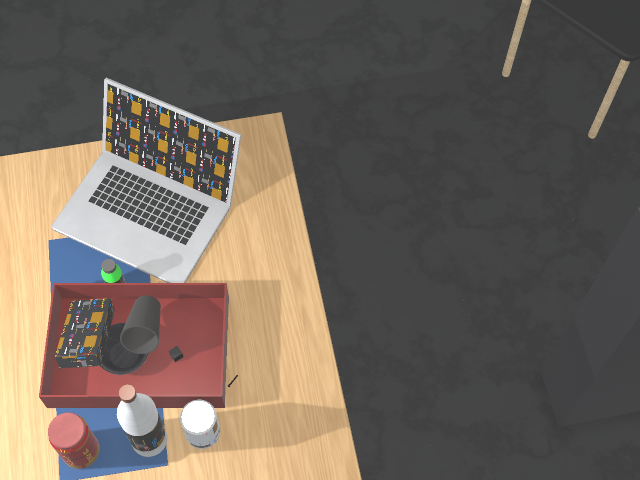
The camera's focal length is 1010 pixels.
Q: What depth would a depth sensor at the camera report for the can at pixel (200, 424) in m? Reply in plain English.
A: That's 2.05 metres.
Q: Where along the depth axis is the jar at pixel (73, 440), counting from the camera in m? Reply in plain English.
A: Somewhere near 1.99 metres.
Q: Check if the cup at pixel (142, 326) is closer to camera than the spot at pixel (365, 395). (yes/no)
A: Yes.
